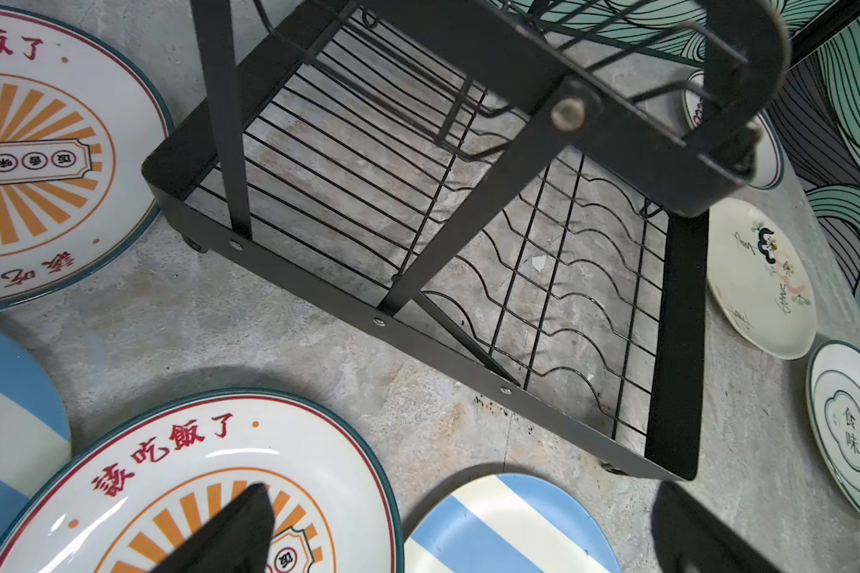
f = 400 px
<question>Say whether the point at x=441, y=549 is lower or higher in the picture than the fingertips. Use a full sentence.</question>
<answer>The point at x=441, y=549 is lower in the picture.</answer>
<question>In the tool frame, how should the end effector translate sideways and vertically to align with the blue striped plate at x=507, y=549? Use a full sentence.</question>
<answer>The in-plane displacement from the gripper axis to the blue striped plate at x=507, y=549 amounts to 3.4 centimeters right and 21.0 centimeters down.</answer>
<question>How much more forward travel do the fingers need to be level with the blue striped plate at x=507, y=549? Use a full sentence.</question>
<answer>Along the gripper's pointing direction, the blue striped plate at x=507, y=549 lies ahead of the fingertips by 11.1 centimeters.</answer>
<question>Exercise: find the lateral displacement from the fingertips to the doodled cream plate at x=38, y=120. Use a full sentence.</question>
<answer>The lateral shift required before the jaws line up with the doodled cream plate at x=38, y=120 is 28.0 centimeters left.</answer>
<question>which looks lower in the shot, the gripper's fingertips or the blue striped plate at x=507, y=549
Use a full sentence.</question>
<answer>In the shot, the blue striped plate at x=507, y=549 appears lower than the gripper's fingertips.</answer>
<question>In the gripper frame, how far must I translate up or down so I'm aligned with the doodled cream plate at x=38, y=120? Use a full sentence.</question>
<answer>In the wrist camera image, the vertical offset of the doodled cream plate at x=38, y=120 from the gripper's pointing line is 5.5 centimeters up.</answer>
